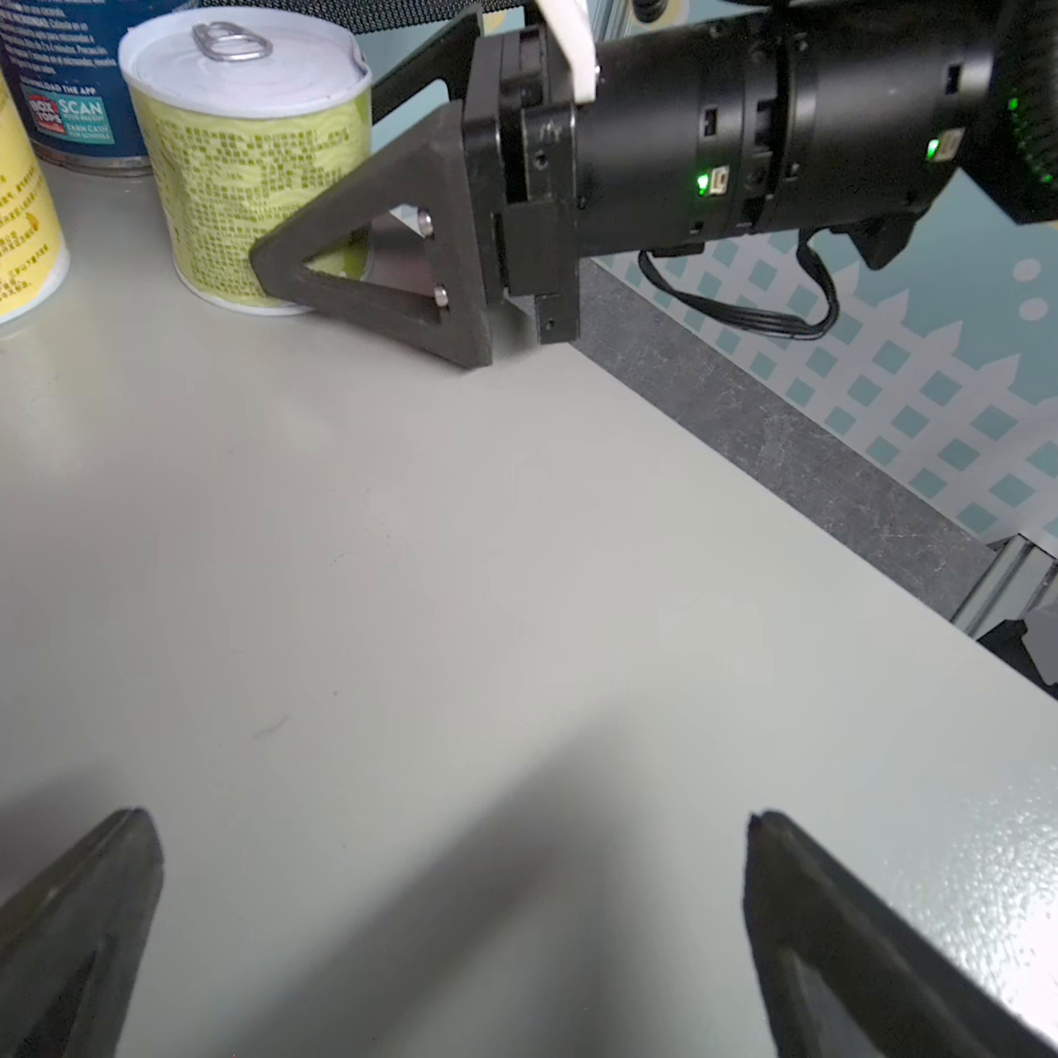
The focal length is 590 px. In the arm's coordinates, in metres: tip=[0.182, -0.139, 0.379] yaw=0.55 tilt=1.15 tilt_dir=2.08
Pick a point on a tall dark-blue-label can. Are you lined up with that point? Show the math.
Tall dark-blue-label can: pixel (55, 41)
Spot straight below the gripper: (428, 880)
Gap right in the image ≈ -0.142 m
Gap up in the image ≈ 0.236 m
Image right, in the arm's axes = (cos(yaw), sin(yaw)) = (cos(0.55), sin(0.55)) = (0.853, 0.523)
Image up, in the arm's axes = (-sin(yaw), cos(yaw)) = (-0.523, 0.853)
Move = gap right × image right + gap up × image up = -0.142 × (0.853, 0.523) + 0.236 × (-0.523, 0.853) = (-0.245, 0.127) m
New position = tip + move = (0.182, -0.139) + (-0.245, 0.127) = (-0.063, -0.012) m
Distance to move = √((-0.245)² + 0.127²) = 0.276 m
Lined up (within 0.02 m)? 0.276 ≥ 0.02, so no
